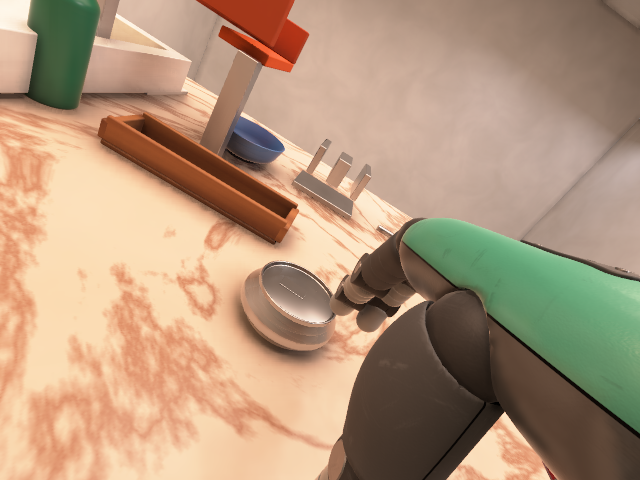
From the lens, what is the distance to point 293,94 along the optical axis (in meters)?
3.28

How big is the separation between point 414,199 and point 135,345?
354.0cm

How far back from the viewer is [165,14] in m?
2.44

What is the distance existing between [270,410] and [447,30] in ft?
11.48

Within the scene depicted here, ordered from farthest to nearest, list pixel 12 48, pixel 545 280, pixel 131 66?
pixel 131 66, pixel 12 48, pixel 545 280

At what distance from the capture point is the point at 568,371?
0.207ft

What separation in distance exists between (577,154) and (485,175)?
0.81m

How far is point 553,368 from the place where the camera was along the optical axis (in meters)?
0.07

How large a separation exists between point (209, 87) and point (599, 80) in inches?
139.38

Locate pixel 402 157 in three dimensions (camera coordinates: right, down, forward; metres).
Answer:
(0.826, -0.826, 3.386)

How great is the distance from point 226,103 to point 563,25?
3558 mm

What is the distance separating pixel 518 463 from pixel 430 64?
335.1cm

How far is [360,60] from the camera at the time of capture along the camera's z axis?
3094 millimetres

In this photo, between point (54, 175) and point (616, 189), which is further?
point (616, 189)

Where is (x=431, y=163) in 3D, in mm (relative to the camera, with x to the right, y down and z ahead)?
(1112, -763, 3373)

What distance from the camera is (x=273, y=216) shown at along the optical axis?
37.7cm

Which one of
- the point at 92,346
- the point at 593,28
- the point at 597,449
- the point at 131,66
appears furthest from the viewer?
the point at 593,28

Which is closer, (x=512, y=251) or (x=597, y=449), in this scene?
(x=597, y=449)

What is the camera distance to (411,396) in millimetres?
89

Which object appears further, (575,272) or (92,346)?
(92,346)

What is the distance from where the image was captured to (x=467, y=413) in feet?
0.28

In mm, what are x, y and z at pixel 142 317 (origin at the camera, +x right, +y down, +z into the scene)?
(-120, 52, 228)

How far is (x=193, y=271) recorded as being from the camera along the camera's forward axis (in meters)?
0.29
